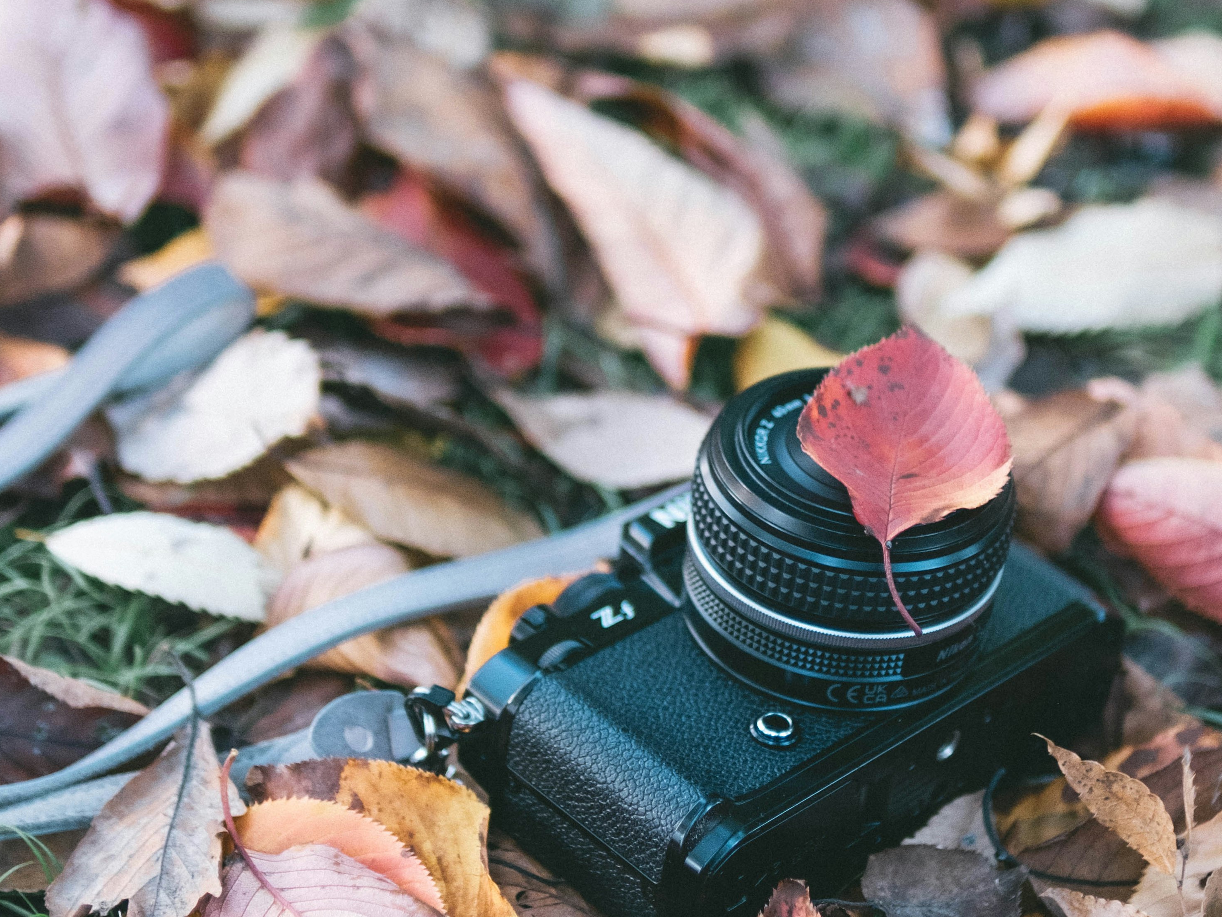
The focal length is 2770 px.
the black mirrorless camera depth estimate ... 0.592 m
the red leaf on lens at (906, 438) depth estimate ... 0.564 m
the camera lens at (825, 569) depth estimate ... 0.567 m
the curled dry leaf at (148, 872) depth estimate ... 0.579 m
the surface at (794, 688) depth estimate ... 0.589 m
